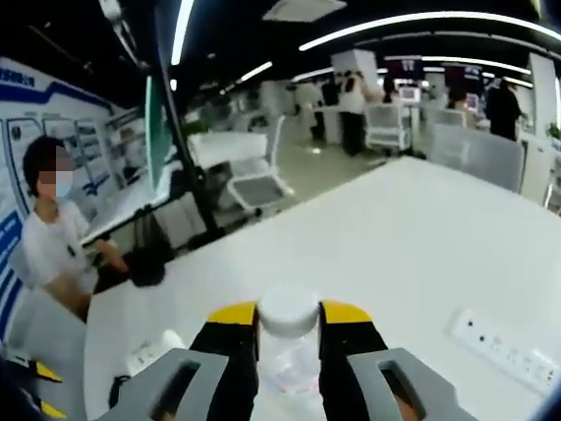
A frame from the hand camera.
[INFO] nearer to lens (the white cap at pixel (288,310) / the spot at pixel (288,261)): The white cap at pixel (288,310).
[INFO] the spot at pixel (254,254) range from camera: 0.41m.
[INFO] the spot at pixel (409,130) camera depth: 2.37m.
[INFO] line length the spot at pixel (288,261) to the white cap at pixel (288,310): 0.28m.
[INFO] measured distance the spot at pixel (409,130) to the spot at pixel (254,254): 2.97m.
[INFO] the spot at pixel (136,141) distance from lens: 3.17m.
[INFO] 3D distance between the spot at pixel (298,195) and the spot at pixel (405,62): 2.52m.
